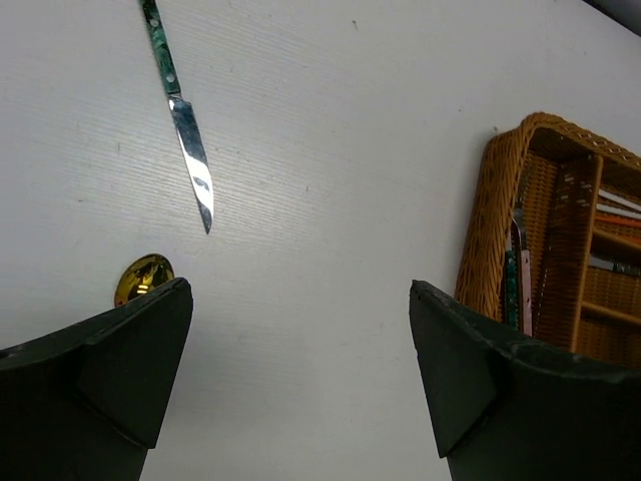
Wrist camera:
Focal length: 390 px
From the viewpoint of this photo, the point at (92, 366) is 8.4 centimetres away.
From the viewpoint of this photo, the point at (333, 68) is 38.6 centimetres away.
From the viewpoint of this photo, the point at (470, 182) is 44.6 centimetres away.
From the viewpoint of this photo, the point at (113, 69) is 31.5 centimetres away.
From the viewpoint of this photo, the point at (418, 269) is 41.9 centimetres away.
From the viewpoint of this photo, the point at (331, 190) is 38.4 centimetres away.
The camera depth at the point at (68, 54) is 30.4 centimetres.
Taking depth into account, the point at (92, 366) and the point at (113, 69) are 30.7 centimetres apart.
